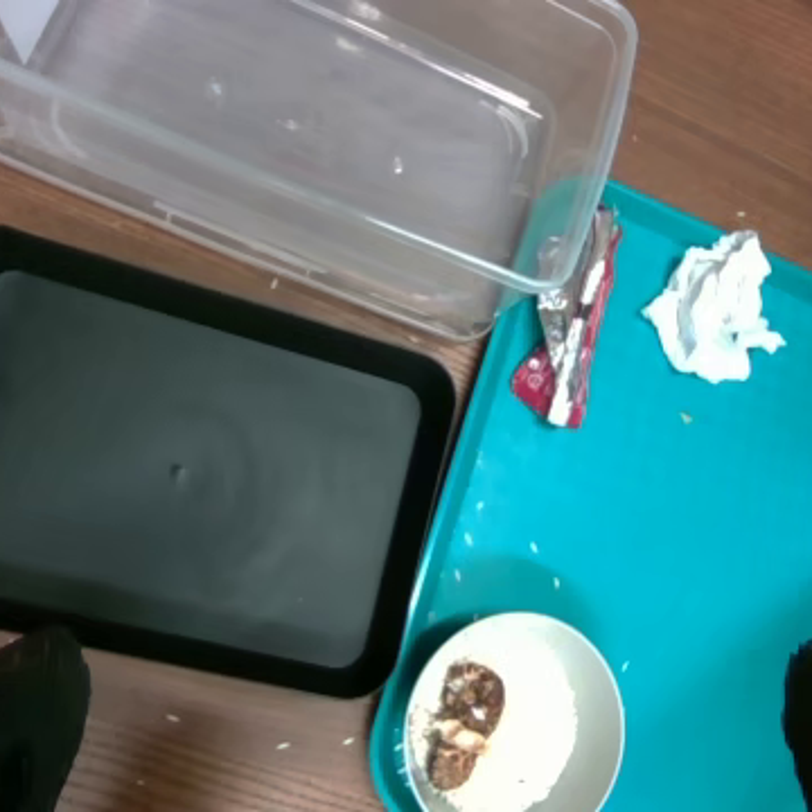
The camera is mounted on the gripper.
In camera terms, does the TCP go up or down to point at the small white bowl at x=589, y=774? down
